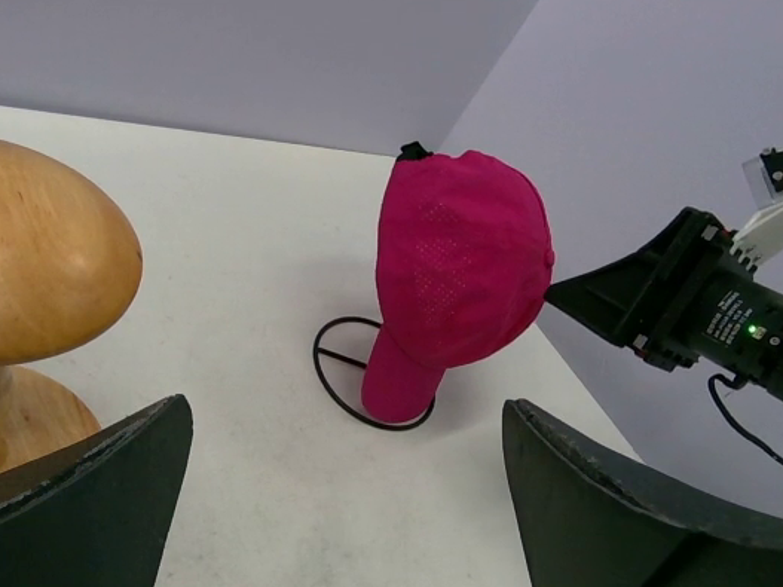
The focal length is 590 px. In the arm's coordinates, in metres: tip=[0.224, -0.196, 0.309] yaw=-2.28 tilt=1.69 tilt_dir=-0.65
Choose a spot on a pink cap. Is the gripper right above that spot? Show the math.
Pink cap: pixel (465, 245)
Where the gripper would land: below the image
Gap right in the image ≈ 0.129 m
Gap up in the image ≈ 0.274 m
Image right, in the arm's axes = (cos(yaw), sin(yaw)) = (cos(-2.28), sin(-2.28)) = (-0.651, -0.759)
Image up, in the arm's axes = (-sin(yaw), cos(yaw)) = (0.759, -0.651)
Move = gap right × image right + gap up × image up = 0.129 × (-0.651, -0.759) + 0.274 × (0.759, -0.651) = (0.124, -0.276) m
New position = tip + move = (0.224, -0.196) + (0.124, -0.276) = (0.348, -0.472) m
Distance to move = √(0.124² + (-0.276)²) = 0.303 m
Lined up (within 0.02 m)? 0.303 ≥ 0.02, so no
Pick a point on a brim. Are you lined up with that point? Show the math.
Brim: pixel (398, 387)
Where the gripper would land: below the image
Gap right in the image ≈ 0.161 m
Gap up in the image ≈ 0.266 m
Image right, in the arm's axes = (cos(yaw), sin(yaw)) = (cos(-2.28), sin(-2.28)) = (-0.651, -0.759)
Image up, in the arm's axes = (-sin(yaw), cos(yaw)) = (0.759, -0.651)
Move = gap right × image right + gap up × image up = 0.161 × (-0.651, -0.759) + 0.266 × (0.759, -0.651) = (0.097, -0.295) m
New position = tip + move = (0.224, -0.196) + (0.097, -0.295) = (0.321, -0.491) m
Distance to move = √(0.097² + (-0.295)²) = 0.311 m
Lined up (within 0.02 m)? 0.311 ≥ 0.02, so no
